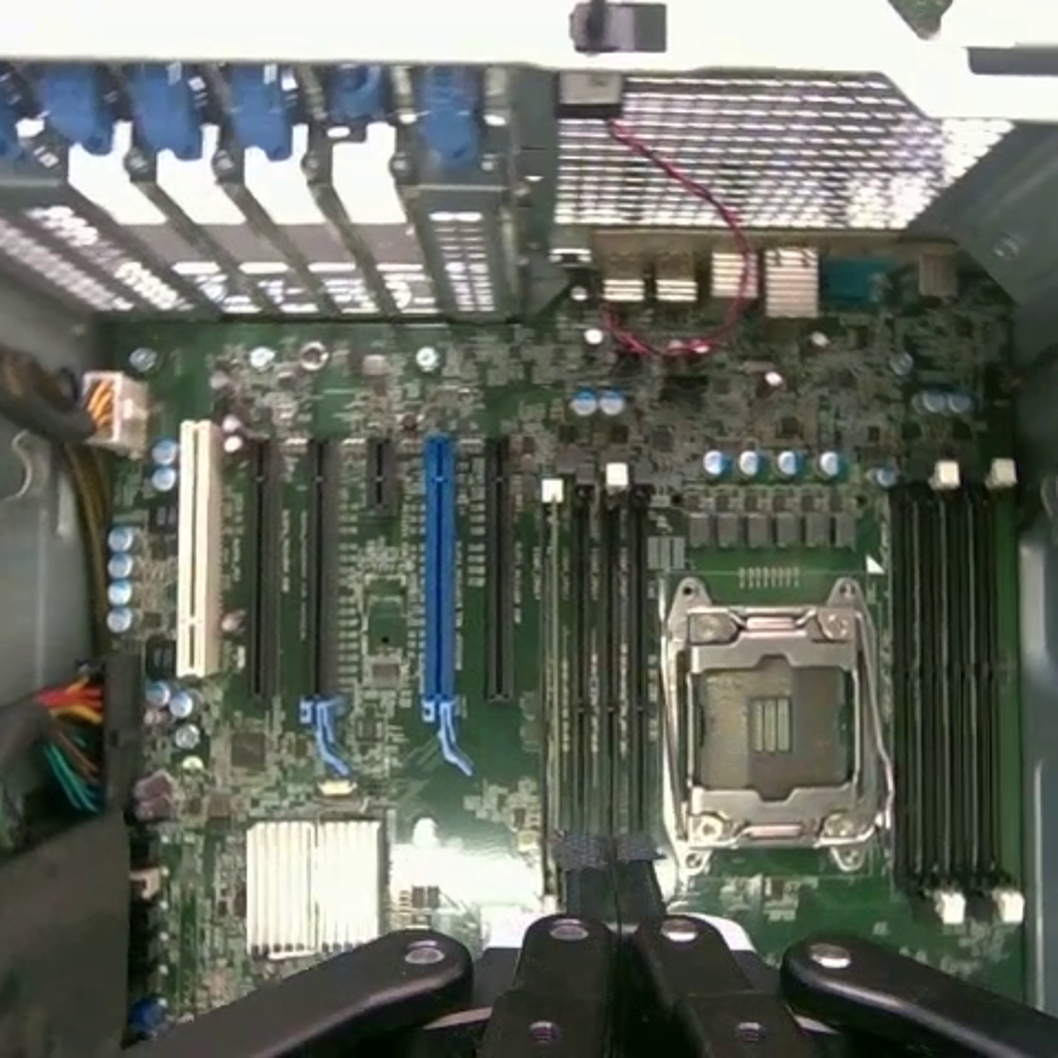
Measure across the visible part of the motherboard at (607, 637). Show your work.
Physical size ≈ 31.1 cm
Edge pixels: (142, 650), (1015, 627)
Size in the image = √((1015 − 142)² + (650 − 627)²) = 873 px
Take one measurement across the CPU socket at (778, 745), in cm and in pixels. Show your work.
Physical size ≈ 8.4 cm
Edge pixels: (778, 607), (778, 847)
Size in the image = 847 − 607 = 240 px
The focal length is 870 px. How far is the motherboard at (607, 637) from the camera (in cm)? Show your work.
Distance = focal length × physical size / size in the image = 870 × 31.1 / 873 = 31.0 cm
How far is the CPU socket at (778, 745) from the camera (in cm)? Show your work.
Distance = focal length × physical size / size in the image = 870 × 8.4 / 240 = 30.4 cm
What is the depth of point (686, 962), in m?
0.102
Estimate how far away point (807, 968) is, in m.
0.099
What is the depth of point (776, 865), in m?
0.306
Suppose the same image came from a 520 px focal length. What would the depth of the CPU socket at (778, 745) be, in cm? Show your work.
Distance = focal length × physical size / size in the image = 520 × 8.4 / 240 = 18.2 cm
